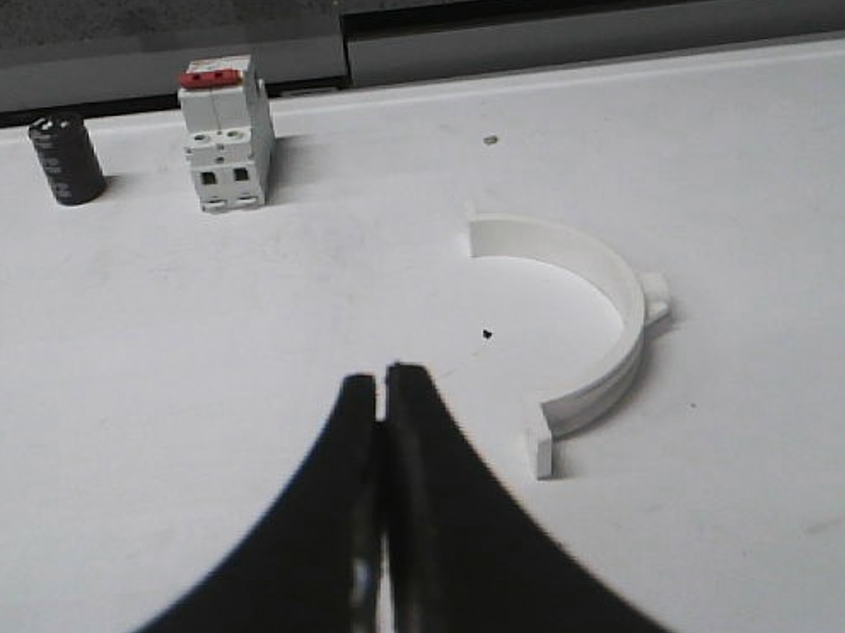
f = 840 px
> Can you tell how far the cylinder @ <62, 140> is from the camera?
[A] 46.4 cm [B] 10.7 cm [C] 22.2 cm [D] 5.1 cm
A
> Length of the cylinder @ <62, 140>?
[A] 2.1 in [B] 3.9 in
A
